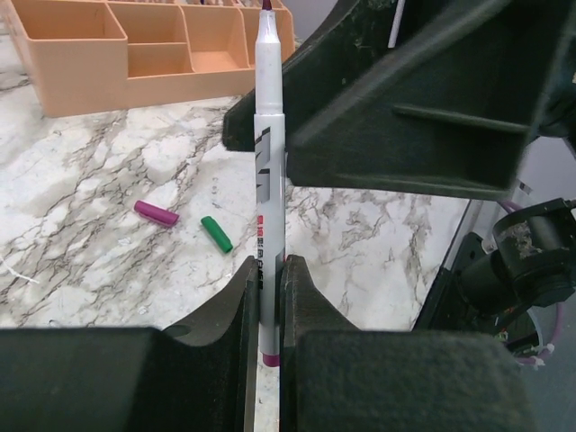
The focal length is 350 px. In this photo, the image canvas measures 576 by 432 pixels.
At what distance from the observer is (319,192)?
448mm

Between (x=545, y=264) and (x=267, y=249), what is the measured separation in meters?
0.309

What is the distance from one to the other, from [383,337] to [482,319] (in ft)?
1.468

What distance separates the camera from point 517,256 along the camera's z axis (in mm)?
339

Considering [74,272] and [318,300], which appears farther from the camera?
[74,272]

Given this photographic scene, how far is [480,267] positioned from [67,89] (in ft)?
1.578

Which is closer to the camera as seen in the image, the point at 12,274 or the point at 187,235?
the point at 12,274

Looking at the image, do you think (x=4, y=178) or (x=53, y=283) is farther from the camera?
(x=4, y=178)

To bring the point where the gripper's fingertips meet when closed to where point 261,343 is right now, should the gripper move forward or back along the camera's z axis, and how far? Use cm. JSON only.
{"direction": "back", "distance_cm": 2.2}

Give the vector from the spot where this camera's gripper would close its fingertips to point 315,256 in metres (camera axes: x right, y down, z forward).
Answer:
(0.034, 0.021, 0.240)

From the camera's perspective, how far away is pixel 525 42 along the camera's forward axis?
111 millimetres

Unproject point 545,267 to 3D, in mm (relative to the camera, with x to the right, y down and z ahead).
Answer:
(230, 43, 316)

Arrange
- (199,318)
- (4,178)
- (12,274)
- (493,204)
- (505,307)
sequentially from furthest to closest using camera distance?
(493,204), (505,307), (4,178), (12,274), (199,318)

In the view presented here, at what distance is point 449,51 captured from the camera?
4.14 inches

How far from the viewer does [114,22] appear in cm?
35.2

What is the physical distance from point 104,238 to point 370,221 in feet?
0.984

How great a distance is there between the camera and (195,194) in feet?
1.240

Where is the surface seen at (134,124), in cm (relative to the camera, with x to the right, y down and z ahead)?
(-17.9, -11.0, 40.0)

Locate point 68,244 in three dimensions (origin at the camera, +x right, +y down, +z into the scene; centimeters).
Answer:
(-19.3, 2.0, 30.4)

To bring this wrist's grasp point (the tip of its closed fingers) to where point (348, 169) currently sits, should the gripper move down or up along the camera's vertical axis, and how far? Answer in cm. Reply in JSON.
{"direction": "up", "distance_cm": 3.3}

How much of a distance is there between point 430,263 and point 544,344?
0.172 metres

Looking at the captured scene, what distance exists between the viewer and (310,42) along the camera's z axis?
137 mm

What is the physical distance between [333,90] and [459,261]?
0.386m

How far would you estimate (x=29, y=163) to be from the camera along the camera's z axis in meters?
0.331

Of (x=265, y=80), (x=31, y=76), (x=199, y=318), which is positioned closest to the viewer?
(x=199, y=318)

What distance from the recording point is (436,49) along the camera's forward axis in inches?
3.89

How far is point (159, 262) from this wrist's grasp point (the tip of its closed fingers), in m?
0.209
